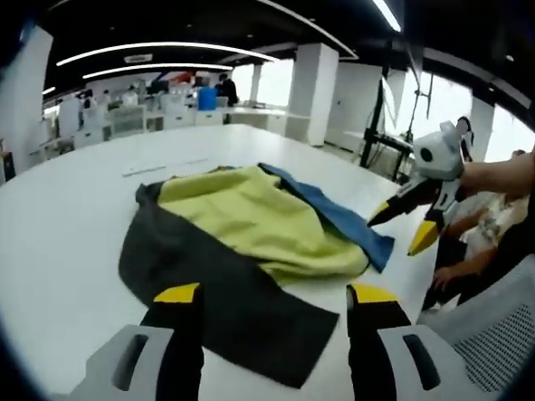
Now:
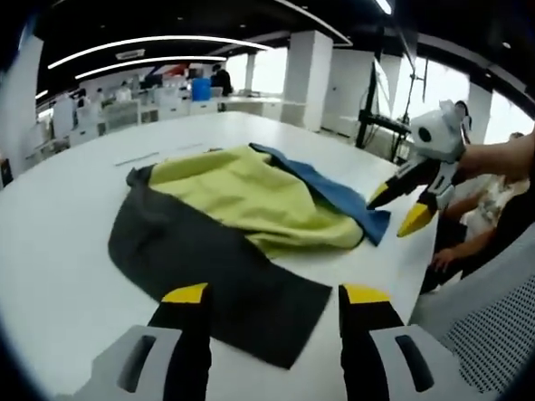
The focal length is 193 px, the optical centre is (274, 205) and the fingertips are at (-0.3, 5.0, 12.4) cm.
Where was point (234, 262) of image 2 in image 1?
[247, 290]
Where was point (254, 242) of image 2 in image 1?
[267, 271]
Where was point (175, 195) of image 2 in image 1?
[185, 216]
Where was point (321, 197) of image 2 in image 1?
[329, 223]
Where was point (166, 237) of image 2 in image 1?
[178, 263]
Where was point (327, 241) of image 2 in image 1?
[335, 270]
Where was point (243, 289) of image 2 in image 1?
[257, 316]
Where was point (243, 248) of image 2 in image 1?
[255, 276]
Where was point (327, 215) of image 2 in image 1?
[335, 243]
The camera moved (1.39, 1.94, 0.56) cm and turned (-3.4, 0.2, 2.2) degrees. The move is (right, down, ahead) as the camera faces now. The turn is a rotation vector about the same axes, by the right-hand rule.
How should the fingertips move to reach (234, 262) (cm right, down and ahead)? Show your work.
Same point in image 1: (247, 290)
Lens distortion: small
Without the rotation = (247, 290) rotated by (3.4, -0.2, -2.2) degrees = (250, 278)
Disparity in x = 250 - 234 = 16 px
Pixels from centre = 250 - 274 = -24 px
Depth = (focal length * move right - pixels from centre * move ahead) / disparity = (193 * 1.39 - (-24) * 0.56) / 16 = (268.27 - (-13.44)) / 16 = 281.71 / 16 = 17.6 cm
Right of the camera ~ -3.9 cm
Down from the camera ~ 5.4 cm
Offset = (right, down, depth) - fingertips = (-3.9, 5.4, 17.6) - (-0.3, 5.0, 12.4) = (-3.6, 0.4, 5.2) cm
Between the fingers? no
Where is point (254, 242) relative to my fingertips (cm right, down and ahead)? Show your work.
Same point in image 1: (267, 271)
Lens distortion: too large to triangulate
Depth ~ 18.6 cm
Right of the camera = (x - centre x) * depth / focal length = (254 - 274) * 18.6 / 193 = -1.9 cm
Down from the camera = (y - centre y) * depth / focal length = (242 - 205) * 18.6 / 193 = 3.6 cm
Offset = (right, down, depth) - fingertips = (-1.9, 3.6, 18.6) - (-0.3, 5.0, 12.4) = (-1.6, -1.4, 6.2) cm
Between the fingers? no
